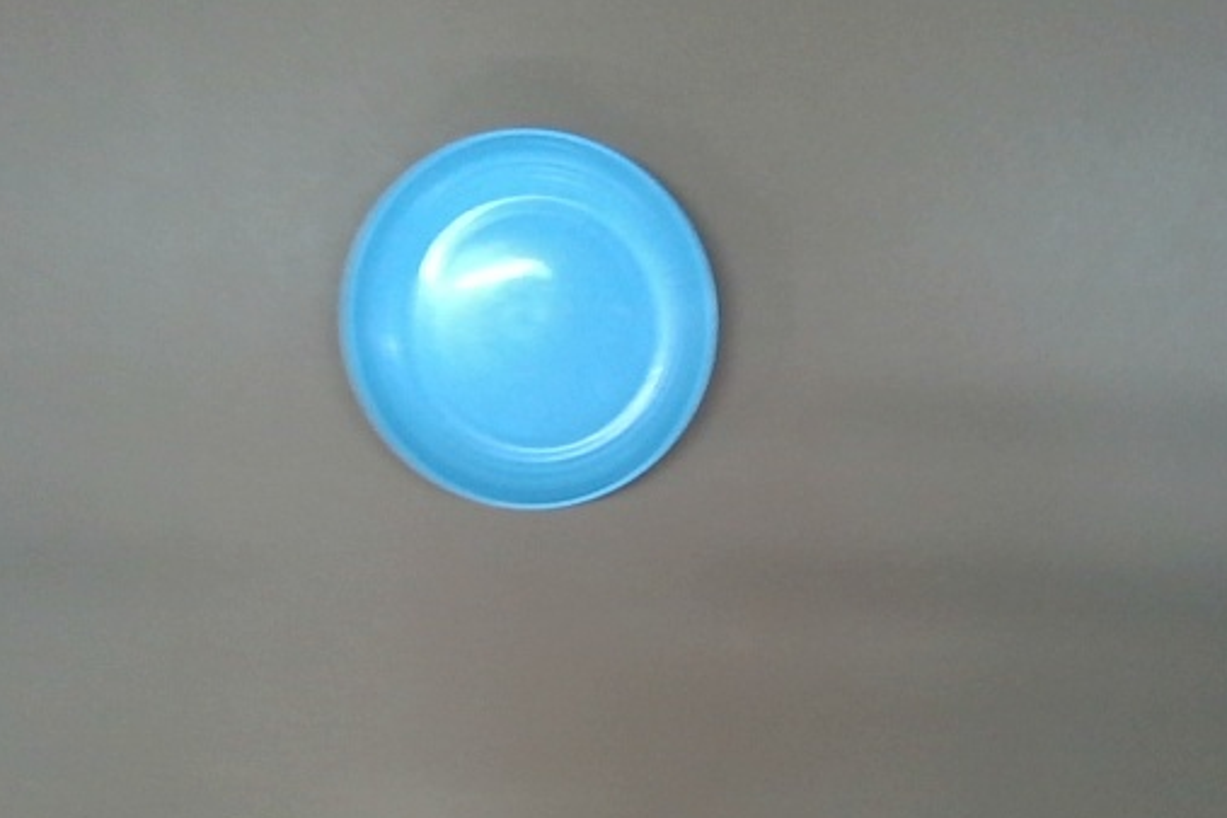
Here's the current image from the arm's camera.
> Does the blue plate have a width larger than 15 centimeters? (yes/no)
yes
